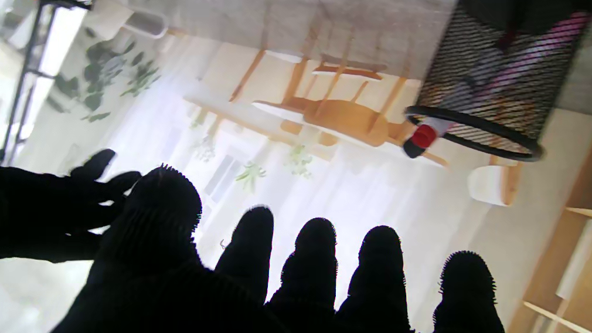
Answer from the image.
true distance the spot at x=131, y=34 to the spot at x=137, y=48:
6 cm.
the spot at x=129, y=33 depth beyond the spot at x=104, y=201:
74 cm.
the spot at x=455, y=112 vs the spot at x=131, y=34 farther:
The spot at x=131, y=34.
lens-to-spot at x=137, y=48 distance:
100 cm.
